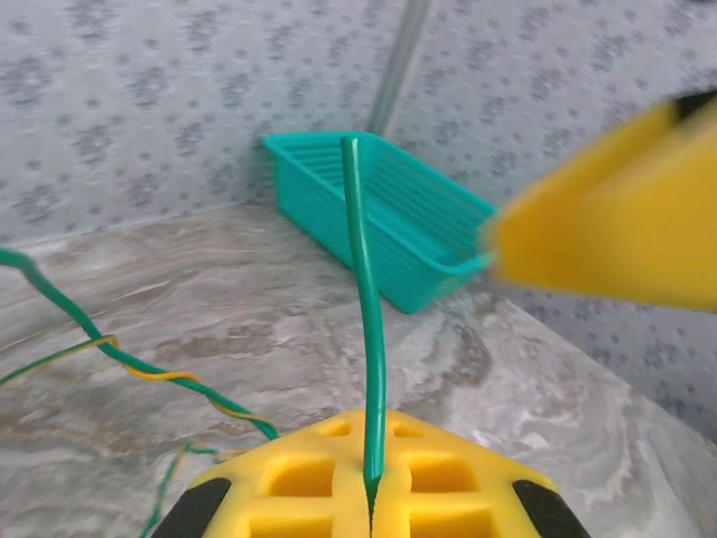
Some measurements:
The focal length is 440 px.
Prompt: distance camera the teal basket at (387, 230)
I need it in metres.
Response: Around 0.516 m.

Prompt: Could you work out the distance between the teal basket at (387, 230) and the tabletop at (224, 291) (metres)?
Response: Around 0.200 m.

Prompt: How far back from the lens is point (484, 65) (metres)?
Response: Around 0.688 m.

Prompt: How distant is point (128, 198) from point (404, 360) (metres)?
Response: Around 0.392 m.

